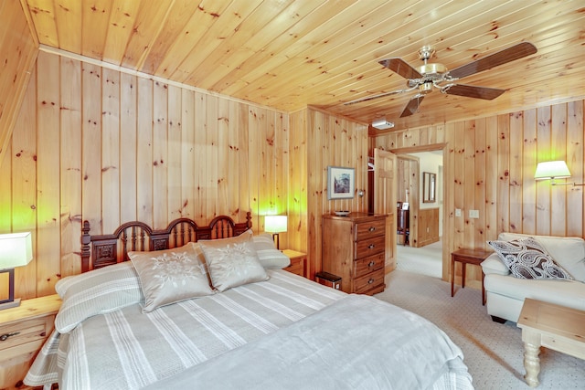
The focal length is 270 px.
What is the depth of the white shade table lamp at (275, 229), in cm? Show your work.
Endpoints: (277, 214), (277, 249)
True span ≈ 40.7 cm
Span in the image = 249 - 214 = 35 px
Depth = focal length * true span / span in the image = 270 * 40.7 / 35 = 314.0 cm
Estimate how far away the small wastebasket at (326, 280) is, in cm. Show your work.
Endpoints: (315, 274), (341, 284)
True span ≈ 34.2 cm
Span in the image = sqrt((341 - 315)^2 + (284 - 274)^2) = 28 px
Depth = focal length * true span / span in the image = 270 * 34.2 / 28 = 329.8 cm
